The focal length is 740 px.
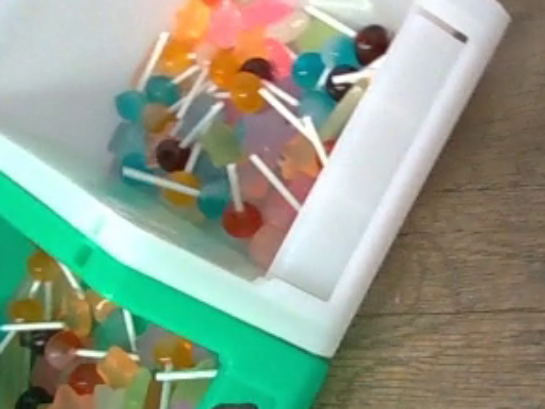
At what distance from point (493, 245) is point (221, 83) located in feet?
0.448

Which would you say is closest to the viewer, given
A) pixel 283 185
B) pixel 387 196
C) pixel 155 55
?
pixel 387 196

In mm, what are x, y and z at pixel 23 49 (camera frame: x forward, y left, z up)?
(314, 98, 63)

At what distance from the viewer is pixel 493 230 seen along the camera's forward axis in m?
0.230

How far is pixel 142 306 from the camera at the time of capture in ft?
0.712

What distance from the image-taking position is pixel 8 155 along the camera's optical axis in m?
0.265

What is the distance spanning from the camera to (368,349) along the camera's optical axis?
9.66 inches

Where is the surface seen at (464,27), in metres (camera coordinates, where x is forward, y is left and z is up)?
(0.209, -0.056, 0.052)

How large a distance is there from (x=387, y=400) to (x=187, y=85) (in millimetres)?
160

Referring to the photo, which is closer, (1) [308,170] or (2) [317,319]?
(2) [317,319]

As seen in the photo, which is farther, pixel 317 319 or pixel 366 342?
pixel 366 342

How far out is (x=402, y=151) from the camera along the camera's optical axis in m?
0.209

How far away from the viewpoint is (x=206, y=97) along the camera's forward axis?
12.31 inches

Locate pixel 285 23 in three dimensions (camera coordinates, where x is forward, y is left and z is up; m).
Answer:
(0.298, -0.006, 0.073)

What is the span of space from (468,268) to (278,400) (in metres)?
0.073

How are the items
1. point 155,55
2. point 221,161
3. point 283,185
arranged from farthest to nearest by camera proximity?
point 155,55
point 221,161
point 283,185

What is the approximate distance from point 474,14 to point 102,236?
0.127 meters

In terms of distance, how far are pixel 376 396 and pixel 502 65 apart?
120 millimetres

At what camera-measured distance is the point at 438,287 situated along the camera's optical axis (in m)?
0.236

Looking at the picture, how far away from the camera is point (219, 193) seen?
289 millimetres

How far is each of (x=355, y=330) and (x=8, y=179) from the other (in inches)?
5.00

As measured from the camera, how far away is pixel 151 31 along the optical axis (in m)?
0.335

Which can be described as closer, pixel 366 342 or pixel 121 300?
pixel 121 300
